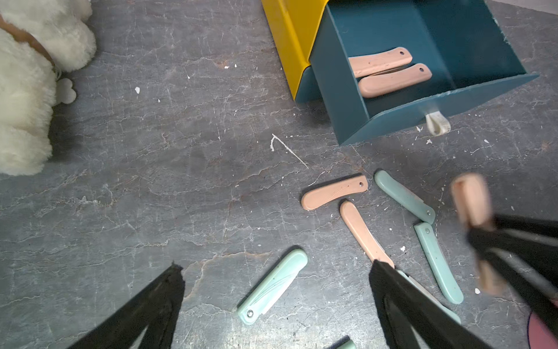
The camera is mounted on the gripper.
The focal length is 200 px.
Query: How far do you have to raise or lower the gripper, in its own frame, to point straight at the teal knife?
Result: down: 5.0 in
Query: How far to the left or right of where the gripper is pointing is the teal knife?
Result: left: 0.2 in
Query: Please estimate how far the teal knife lies ahead of the gripper tips along its pointing axis.
Result: 3.2 in
